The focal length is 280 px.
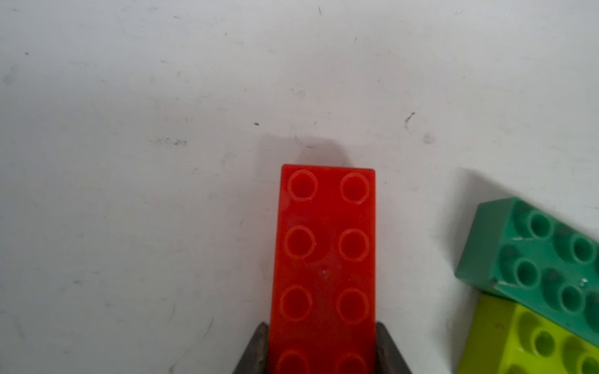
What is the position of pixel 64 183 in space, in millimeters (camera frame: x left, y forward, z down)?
(85, 108, -1)

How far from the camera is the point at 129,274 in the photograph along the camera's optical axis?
4.05 inches

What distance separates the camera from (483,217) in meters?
0.10

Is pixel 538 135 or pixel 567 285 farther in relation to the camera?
pixel 538 135

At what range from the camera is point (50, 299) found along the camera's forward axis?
10.1cm

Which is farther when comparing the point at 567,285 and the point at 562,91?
the point at 562,91

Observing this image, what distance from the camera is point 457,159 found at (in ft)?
0.38

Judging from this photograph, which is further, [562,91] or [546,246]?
[562,91]

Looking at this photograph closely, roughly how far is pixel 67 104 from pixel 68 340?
80 millimetres

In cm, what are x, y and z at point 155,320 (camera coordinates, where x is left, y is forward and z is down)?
(4.9, 10.0, 4.3)

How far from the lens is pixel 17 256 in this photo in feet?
0.34

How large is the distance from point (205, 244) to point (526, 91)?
15.5cm

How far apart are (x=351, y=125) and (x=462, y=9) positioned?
82mm

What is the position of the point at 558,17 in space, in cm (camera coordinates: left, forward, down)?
(-13.2, 13.0, -8.1)

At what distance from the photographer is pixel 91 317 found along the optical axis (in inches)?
3.94

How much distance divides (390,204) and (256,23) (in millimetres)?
94

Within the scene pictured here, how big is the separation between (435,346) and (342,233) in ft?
0.19

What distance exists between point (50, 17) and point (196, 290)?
120 mm

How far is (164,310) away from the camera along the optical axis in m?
0.10

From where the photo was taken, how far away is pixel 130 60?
0.12 metres

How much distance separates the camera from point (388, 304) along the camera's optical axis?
0.10 m
